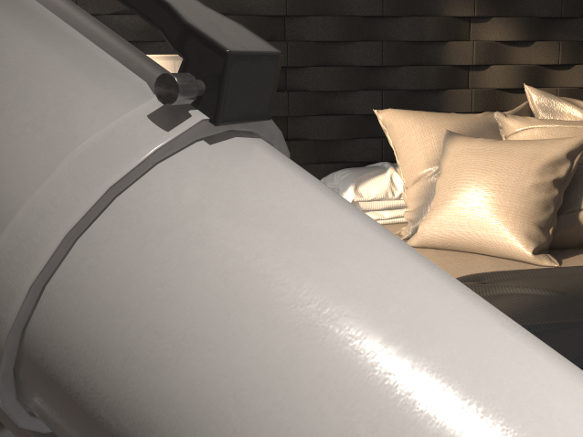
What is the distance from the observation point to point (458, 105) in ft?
11.3

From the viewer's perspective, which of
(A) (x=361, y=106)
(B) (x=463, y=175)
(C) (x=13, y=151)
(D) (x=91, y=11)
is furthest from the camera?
(A) (x=361, y=106)

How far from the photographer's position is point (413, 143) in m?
2.87

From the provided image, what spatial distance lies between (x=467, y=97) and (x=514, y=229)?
3.99ft

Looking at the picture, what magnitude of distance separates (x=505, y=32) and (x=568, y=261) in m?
1.38

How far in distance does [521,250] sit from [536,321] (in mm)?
551

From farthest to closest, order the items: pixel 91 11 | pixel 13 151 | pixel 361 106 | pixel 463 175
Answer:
pixel 361 106
pixel 91 11
pixel 463 175
pixel 13 151

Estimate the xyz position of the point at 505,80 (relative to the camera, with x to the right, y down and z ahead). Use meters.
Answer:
(0.93, -0.60, 3.45)

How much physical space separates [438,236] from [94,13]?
1594 millimetres

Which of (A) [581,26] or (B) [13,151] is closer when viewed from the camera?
(B) [13,151]

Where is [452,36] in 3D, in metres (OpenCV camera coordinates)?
(0.69, -0.77, 3.40)

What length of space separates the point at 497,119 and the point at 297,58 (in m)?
0.90

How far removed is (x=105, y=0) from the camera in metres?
3.16

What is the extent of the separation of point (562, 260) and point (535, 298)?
19.3 inches

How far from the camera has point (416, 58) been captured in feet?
11.2

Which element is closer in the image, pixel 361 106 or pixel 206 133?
pixel 206 133

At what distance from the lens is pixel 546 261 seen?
2.33 m

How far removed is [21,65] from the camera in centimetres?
21

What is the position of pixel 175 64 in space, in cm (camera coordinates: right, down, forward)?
(-36, -48, 257)

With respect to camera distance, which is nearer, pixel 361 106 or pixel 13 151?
pixel 13 151

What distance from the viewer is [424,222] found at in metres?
2.56

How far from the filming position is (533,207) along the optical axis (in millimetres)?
2379

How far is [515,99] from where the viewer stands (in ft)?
11.5
